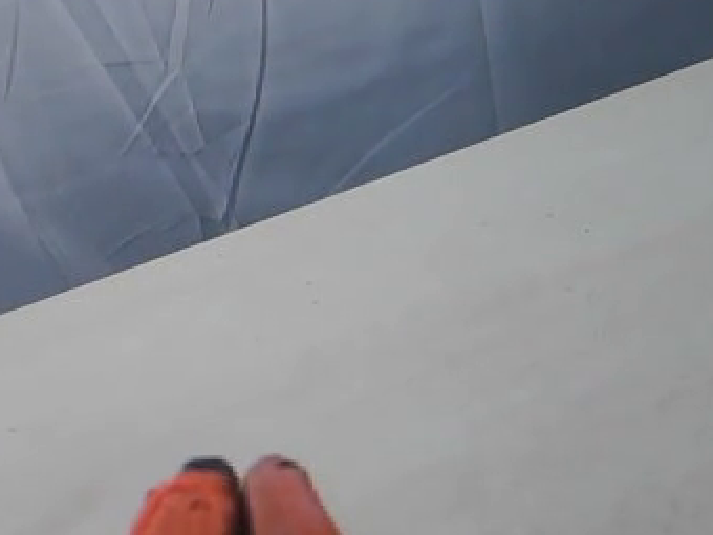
What's the depth of the spot at (x=78, y=99) in this frame? I need it in centimeters. Answer: ~77.1 centimetres
Which sits further from the lens, the spot at (x=330, y=24) or the spot at (x=504, y=196)? Answer: the spot at (x=330, y=24)
Tell me how far into the scene the spot at (x=365, y=435) sits, measured from the camera. I need it in centimeters. Answer: ~54.3 centimetres
